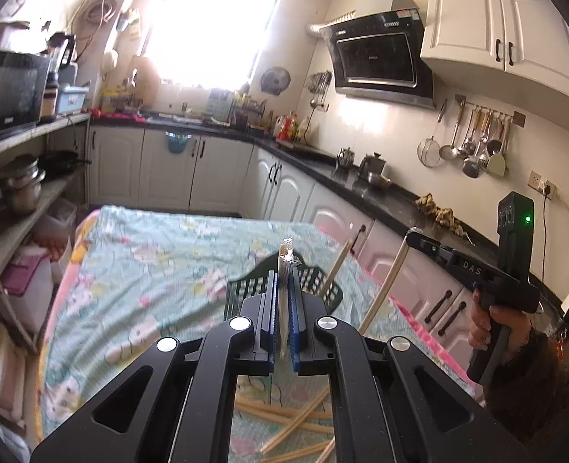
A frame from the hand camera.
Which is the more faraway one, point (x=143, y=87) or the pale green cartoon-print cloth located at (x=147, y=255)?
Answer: point (x=143, y=87)
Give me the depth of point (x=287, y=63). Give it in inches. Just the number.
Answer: 74.6
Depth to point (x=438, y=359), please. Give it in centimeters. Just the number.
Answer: 40.3
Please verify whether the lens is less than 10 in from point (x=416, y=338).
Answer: No
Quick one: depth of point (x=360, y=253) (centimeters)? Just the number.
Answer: 83.4
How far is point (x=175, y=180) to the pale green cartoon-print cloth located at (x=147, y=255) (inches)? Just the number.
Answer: 49.8
